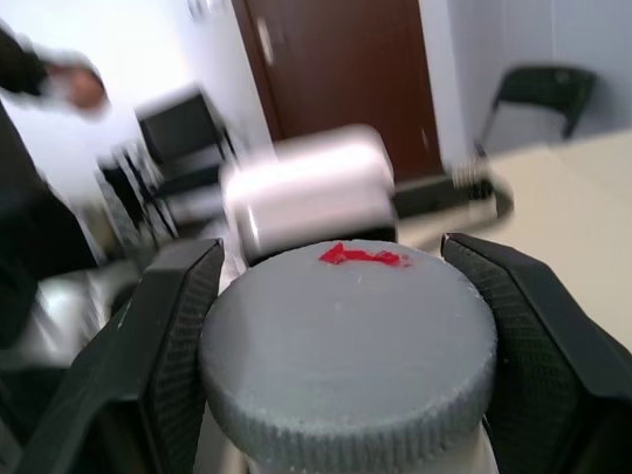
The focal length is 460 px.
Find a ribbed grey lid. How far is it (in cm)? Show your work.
Position in the image: (348, 370)
Endpoints: (201, 359), (494, 359)
Apparent span = 494 - 201 = 293 px
Real span ~ 4.4 cm
Depth = focal length * real span / apparent span = 460 * 4.4 / 293 = 6.9 cm
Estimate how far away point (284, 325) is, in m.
0.078
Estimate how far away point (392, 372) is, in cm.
6.7
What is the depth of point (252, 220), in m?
0.123
